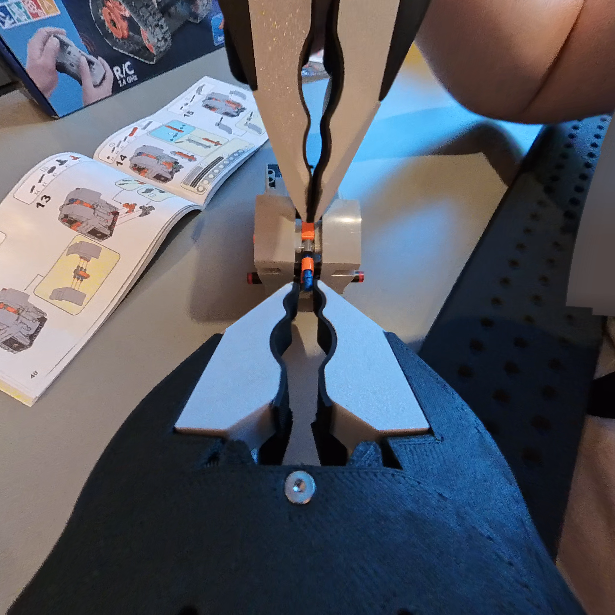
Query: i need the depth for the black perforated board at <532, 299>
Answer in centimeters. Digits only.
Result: 18.9
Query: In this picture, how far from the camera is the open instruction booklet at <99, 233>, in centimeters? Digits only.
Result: 19.5
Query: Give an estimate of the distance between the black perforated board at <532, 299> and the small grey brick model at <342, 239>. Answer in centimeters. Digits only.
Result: 15.2
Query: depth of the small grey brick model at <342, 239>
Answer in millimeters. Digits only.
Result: 154
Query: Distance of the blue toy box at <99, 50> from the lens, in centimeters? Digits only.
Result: 26.2
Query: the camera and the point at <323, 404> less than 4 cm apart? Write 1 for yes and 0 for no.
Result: 0
